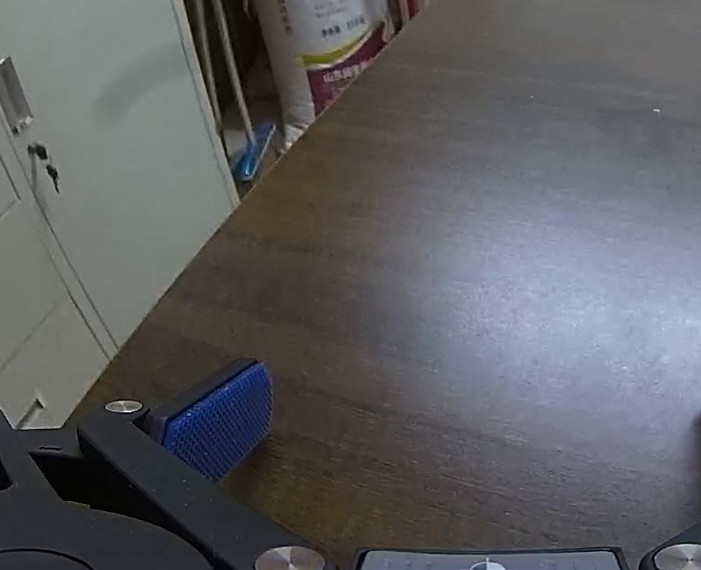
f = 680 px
Range to the spot at (388, 7)? Measure in mm.
1630 mm
How far does the camera sit from the spot at (178, 192)? Measure in mm.
1207 mm
Which is the more faraway one, the spot at (382, 337) or the spot at (101, 467)?
the spot at (382, 337)
Please determine whether the spot at (169, 328) is closer to the camera than the spot at (192, 17).
yes
Find the distance between the spot at (355, 399) and the camera. Measure in mm.
170 mm
